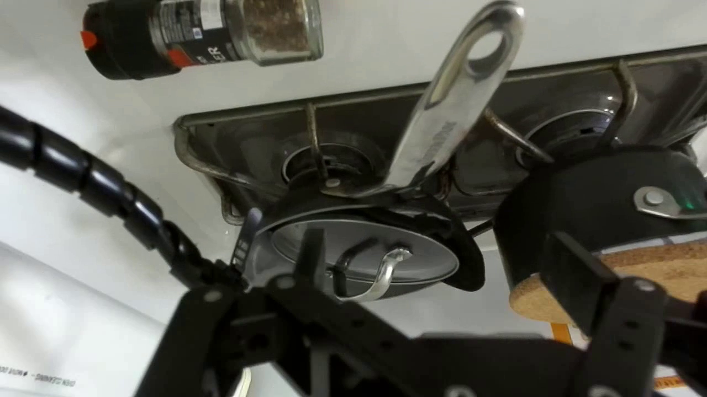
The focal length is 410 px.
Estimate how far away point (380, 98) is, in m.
0.295
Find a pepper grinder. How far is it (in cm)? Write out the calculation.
Location: (201, 36)
Opposite edges: (82, 40), (322, 40)
Span in pixels = 322 - 82 = 240 px
Actual span ≈ 12.3 cm
Depth = focal length · actual span / span in pixels = 410 · 12.3 / 240 = 21.0 cm
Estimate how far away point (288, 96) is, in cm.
29.0
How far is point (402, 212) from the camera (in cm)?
27.7
